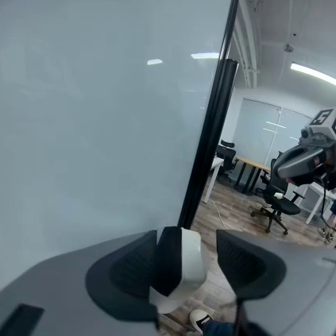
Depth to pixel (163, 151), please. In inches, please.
approx. 3.9 inches
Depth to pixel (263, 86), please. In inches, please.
approx. 88.4 inches
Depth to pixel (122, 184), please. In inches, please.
approx. 3.0 inches
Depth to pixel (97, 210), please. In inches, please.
approx. 2.6 inches
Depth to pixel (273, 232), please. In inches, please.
approx. 51.3 inches
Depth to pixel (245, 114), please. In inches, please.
approx. 104.4 inches
